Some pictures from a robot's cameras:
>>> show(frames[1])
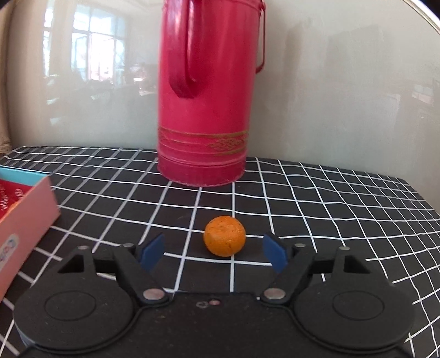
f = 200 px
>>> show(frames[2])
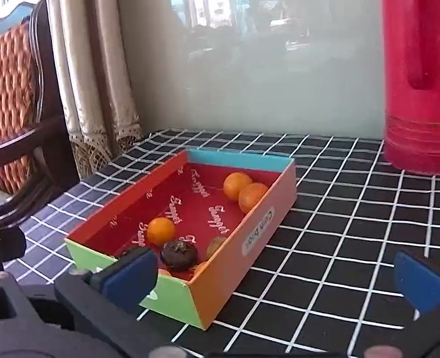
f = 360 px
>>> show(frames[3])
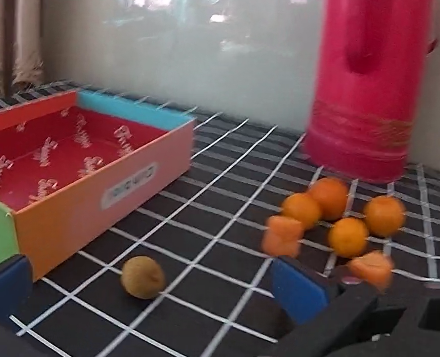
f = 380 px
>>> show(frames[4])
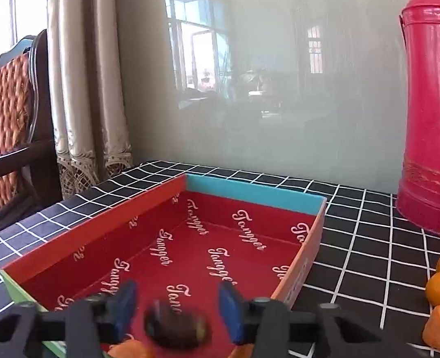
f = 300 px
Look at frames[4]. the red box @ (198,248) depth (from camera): 30.0 centimeters
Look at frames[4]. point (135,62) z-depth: 65.6 centimeters
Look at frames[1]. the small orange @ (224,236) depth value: 17.0 centimeters
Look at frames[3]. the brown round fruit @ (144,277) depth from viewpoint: 21.7 centimeters
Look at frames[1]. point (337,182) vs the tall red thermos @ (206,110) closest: the tall red thermos @ (206,110)
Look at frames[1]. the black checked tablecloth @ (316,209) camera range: 25.7 centimeters
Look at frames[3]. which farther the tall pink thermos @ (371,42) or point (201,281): the tall pink thermos @ (371,42)
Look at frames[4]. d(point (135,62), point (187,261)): 54.3 centimeters
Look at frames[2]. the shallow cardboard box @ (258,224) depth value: 35.8 centimeters
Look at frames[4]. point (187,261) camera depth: 27.5 centimeters
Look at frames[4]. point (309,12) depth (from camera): 45.2 centimeters
